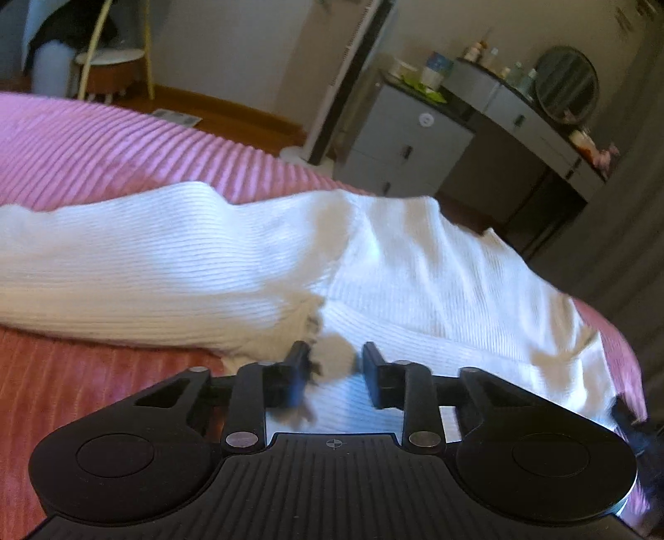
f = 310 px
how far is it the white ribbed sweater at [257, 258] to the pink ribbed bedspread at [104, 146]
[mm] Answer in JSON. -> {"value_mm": 192}
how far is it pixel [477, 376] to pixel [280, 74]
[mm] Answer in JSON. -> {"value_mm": 1644}
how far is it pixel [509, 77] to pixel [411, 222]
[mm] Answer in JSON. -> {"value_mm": 1354}
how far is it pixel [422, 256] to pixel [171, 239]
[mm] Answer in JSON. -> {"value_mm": 207}
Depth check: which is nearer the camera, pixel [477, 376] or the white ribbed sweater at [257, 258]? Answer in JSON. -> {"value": "pixel [477, 376]"}
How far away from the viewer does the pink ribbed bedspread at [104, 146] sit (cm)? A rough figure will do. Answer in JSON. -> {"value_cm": 21}
